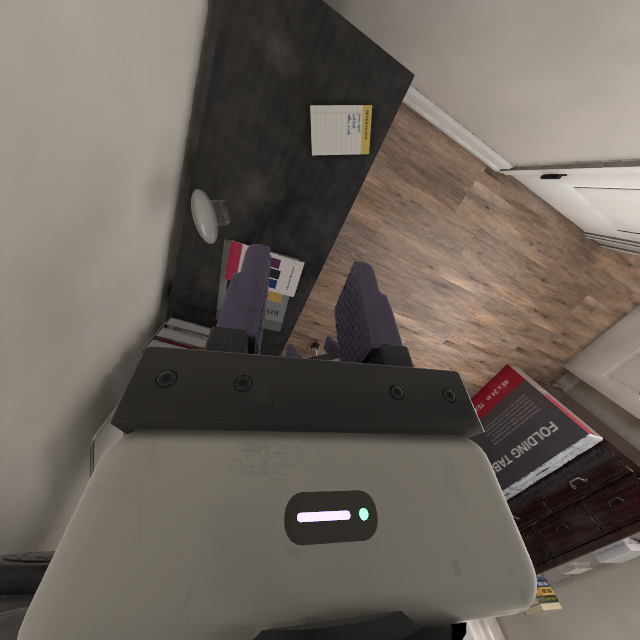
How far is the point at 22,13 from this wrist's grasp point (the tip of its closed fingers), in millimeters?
337

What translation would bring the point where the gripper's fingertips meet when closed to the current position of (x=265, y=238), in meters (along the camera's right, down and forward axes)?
(-0.145, -0.207, 0.531)

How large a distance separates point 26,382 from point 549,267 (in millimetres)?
2489

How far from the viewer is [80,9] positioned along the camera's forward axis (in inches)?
9.26

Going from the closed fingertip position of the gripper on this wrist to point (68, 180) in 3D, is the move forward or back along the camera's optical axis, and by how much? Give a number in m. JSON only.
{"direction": "forward", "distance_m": 0.157}

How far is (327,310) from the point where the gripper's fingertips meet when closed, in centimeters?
153.0

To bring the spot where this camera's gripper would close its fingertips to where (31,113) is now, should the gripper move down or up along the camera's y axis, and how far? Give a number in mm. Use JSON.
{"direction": "up", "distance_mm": 175}

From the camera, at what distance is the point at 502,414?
6.768ft

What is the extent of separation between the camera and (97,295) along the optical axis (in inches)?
16.43

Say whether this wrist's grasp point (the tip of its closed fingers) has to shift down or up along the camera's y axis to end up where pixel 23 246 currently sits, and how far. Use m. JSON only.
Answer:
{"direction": "up", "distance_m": 0.060}

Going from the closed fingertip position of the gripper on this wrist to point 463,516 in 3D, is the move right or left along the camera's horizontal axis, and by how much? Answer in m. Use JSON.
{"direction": "right", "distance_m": 0.039}

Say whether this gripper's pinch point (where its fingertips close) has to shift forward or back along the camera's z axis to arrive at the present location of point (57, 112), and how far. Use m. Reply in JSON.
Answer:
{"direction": "forward", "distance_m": 0.118}

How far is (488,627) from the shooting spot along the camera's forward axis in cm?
207.3

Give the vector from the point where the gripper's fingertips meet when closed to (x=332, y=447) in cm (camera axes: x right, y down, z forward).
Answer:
(1.0, 5.1, -7.4)

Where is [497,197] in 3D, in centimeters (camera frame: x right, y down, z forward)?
(104.6, -72.2, 139.4)

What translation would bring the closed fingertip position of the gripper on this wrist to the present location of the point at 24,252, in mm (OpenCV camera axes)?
(-322, -54, 134)

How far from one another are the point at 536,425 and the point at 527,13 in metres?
2.32

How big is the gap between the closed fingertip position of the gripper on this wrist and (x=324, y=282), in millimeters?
1436

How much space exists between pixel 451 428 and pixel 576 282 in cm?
256.5

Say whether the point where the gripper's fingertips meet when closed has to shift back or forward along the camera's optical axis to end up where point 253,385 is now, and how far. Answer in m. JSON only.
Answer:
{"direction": "back", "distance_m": 0.069}
